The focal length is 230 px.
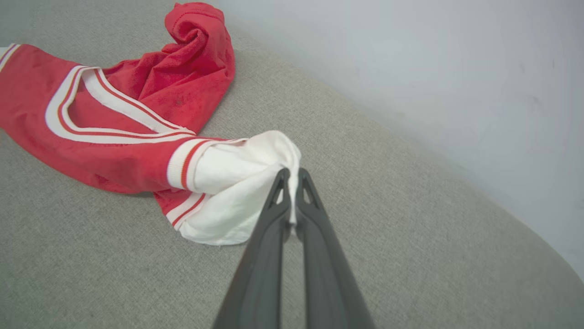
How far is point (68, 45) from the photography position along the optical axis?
28.3 centimetres

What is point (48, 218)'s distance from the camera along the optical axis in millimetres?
181

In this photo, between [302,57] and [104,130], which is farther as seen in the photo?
[302,57]

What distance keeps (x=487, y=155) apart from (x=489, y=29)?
22.9 centimetres

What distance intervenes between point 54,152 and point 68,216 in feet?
0.19

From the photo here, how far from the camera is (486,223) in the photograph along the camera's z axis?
274mm

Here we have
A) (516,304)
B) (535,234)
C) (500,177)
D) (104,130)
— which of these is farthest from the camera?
(500,177)

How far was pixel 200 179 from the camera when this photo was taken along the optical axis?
141 mm

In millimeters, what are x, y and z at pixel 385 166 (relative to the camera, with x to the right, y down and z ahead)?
(120, 7, 281)

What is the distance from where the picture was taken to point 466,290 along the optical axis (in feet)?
0.71

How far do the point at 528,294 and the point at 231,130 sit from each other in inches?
15.19

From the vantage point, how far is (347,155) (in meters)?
0.28

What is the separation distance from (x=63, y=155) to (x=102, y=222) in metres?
0.07

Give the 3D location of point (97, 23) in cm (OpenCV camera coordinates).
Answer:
(-29.0, -20.7, 31.9)

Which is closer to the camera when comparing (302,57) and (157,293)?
(157,293)

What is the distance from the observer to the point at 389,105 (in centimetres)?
48.0

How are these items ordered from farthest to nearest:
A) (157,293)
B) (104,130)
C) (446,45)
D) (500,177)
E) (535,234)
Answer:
(500,177) → (446,45) → (535,234) → (104,130) → (157,293)

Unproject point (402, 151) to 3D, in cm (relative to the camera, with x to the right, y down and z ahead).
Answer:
(15.5, -1.4, 30.9)

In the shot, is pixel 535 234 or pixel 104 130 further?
pixel 535 234

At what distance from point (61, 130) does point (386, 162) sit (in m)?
0.34

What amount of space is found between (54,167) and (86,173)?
3.7 centimetres

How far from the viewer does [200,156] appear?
0.460ft

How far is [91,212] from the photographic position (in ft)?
0.62
